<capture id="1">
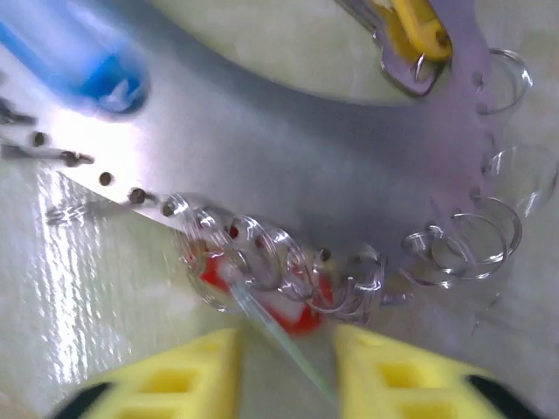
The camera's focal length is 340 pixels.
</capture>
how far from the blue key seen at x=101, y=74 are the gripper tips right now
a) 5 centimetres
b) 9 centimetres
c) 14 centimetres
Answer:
b
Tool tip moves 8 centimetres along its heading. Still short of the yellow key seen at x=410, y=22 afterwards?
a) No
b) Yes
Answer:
a
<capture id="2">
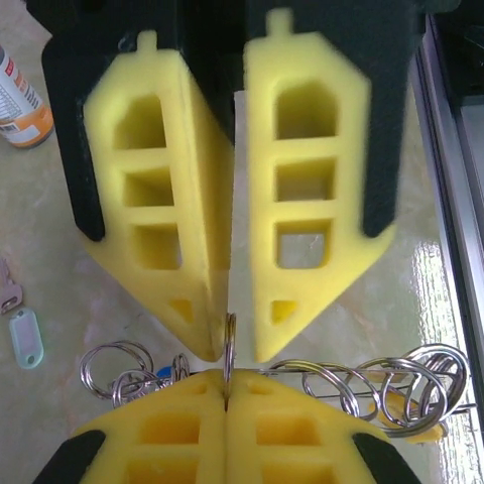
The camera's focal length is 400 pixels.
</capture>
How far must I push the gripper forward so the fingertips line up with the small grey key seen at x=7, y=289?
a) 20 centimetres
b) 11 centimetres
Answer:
a
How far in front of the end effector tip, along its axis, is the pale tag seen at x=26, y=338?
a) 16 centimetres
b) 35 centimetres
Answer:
a
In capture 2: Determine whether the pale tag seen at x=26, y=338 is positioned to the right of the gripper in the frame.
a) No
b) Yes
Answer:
a
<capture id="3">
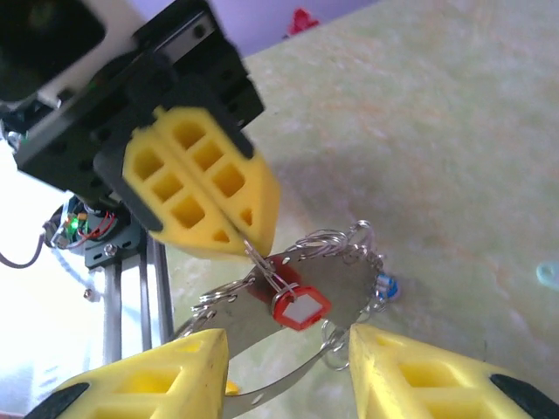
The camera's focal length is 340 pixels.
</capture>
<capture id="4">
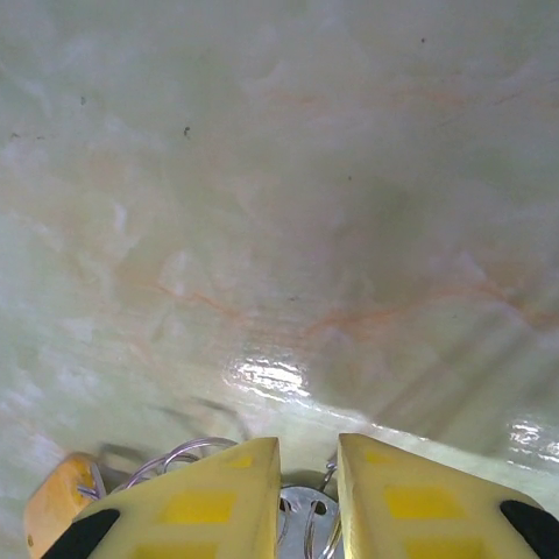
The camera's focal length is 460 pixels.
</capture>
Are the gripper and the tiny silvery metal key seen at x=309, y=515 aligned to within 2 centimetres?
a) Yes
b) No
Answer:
b
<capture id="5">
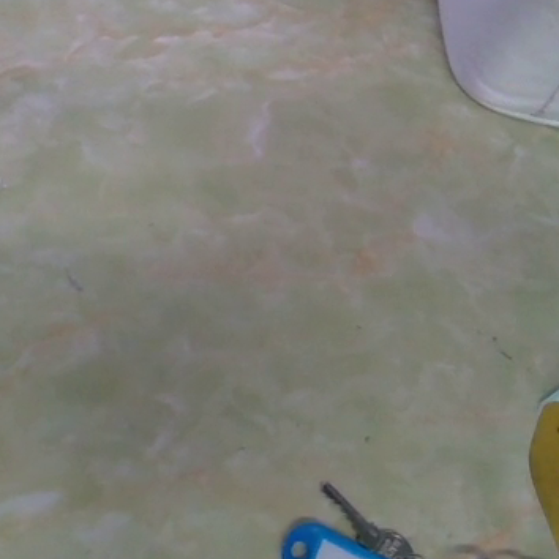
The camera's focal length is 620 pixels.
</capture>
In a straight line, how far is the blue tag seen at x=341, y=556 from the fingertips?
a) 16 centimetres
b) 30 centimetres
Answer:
a
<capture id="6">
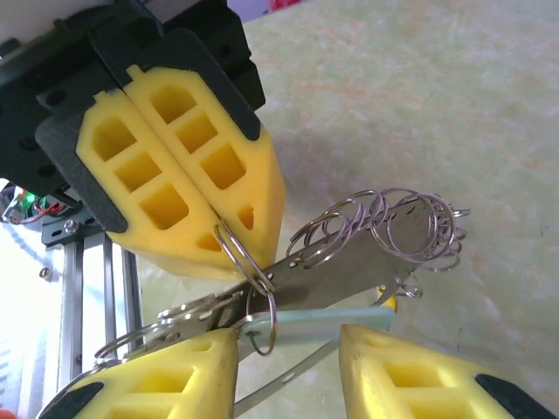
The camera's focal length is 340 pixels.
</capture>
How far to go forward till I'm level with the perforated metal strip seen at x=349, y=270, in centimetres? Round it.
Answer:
2 centimetres
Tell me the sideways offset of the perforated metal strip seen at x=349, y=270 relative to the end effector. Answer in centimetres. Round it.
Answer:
2 centimetres to the right
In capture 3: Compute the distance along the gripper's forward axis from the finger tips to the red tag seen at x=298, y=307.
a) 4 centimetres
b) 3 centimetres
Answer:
a
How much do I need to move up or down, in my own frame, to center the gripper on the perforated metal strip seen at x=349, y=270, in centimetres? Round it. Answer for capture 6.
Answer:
1 centimetre up
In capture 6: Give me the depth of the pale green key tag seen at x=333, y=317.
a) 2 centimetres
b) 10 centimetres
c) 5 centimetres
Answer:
b
